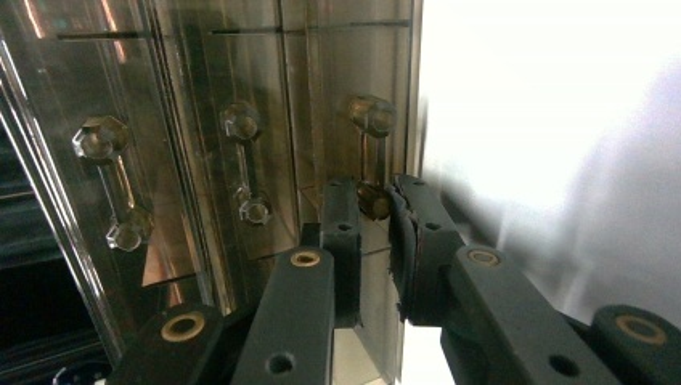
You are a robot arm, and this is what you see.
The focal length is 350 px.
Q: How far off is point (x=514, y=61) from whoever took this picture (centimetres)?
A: 6.4 centimetres.
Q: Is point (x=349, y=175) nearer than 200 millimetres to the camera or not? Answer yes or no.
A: Yes.
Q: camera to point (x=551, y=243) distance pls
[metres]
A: 0.075 metres.
